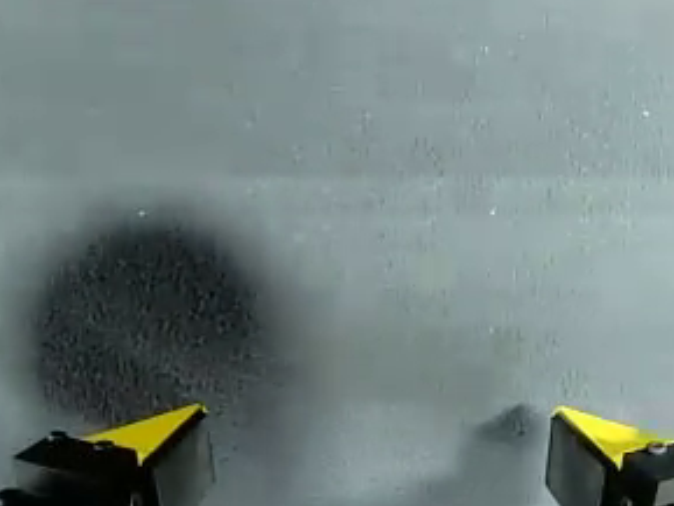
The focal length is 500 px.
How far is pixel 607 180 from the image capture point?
4.50 inches

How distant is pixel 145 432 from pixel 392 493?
6.7 cm

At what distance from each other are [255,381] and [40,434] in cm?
7.0

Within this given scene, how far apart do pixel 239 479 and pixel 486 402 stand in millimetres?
68

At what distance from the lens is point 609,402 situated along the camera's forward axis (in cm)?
11.9

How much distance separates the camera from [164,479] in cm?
8.3

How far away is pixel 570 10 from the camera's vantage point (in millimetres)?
111

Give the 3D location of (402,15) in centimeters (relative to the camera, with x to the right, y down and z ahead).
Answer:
(1.5, -5.9, 11.1)

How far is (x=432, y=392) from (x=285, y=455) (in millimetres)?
41

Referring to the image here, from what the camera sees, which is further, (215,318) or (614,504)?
(215,318)

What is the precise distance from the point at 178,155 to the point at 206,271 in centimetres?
2.9

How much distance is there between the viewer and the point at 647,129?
4.47 inches

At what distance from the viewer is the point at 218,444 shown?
0.387ft

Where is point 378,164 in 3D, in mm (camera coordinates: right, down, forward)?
(10, -21, 114)

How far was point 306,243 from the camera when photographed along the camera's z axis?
11.5 centimetres

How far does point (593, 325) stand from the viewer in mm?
117

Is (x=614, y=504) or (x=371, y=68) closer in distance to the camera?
(x=614, y=504)

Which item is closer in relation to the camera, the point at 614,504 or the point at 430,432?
the point at 614,504

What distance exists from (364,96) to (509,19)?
1.74 inches

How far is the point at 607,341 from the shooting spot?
0.117 m

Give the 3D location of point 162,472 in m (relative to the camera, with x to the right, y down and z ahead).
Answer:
(-0.034, 0.041, 0.082)
